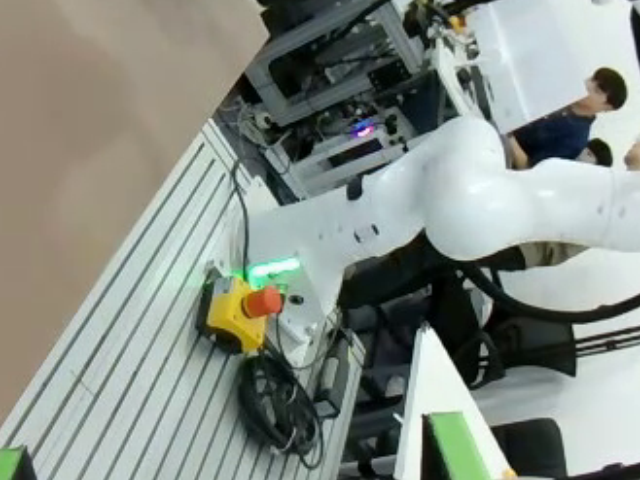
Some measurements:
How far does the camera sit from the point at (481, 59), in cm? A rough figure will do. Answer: 310 cm
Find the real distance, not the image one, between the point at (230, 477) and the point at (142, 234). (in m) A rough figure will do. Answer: 0.34 m
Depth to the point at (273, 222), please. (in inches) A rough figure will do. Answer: 41 in
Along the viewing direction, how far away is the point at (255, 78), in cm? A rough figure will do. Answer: 297 cm
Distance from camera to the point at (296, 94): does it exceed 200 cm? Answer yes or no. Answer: Yes
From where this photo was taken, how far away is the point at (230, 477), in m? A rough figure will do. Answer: 0.88 m
